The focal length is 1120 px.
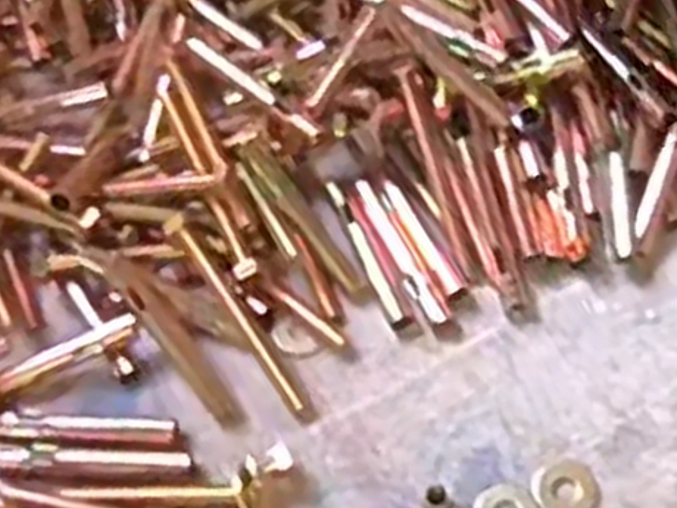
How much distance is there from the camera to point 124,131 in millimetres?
580

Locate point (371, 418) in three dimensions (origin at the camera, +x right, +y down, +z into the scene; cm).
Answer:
(1.4, 7.1, 48.5)

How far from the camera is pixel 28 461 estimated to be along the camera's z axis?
47.3 centimetres

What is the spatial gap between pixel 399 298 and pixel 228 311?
7.7 cm

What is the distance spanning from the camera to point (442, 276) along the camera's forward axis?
51.0 cm

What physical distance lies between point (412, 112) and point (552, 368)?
0.135 m

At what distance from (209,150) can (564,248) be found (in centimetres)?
17.2

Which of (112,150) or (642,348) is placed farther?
(112,150)

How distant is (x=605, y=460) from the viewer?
1.527 ft

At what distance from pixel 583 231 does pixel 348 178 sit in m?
0.120

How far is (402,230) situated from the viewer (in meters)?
0.529

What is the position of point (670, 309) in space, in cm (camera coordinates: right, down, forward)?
(15.0, 2.5, 50.5)

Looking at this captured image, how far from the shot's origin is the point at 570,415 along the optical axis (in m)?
0.479

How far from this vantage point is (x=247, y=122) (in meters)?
0.548

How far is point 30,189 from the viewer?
0.526 m

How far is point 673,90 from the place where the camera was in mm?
541

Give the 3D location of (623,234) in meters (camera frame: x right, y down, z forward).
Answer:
(0.129, -0.009, 0.508)

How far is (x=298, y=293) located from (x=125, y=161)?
11.6cm

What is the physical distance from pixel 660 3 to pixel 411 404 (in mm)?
236

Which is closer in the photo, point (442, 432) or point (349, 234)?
point (442, 432)

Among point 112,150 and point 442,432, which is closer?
point 442,432
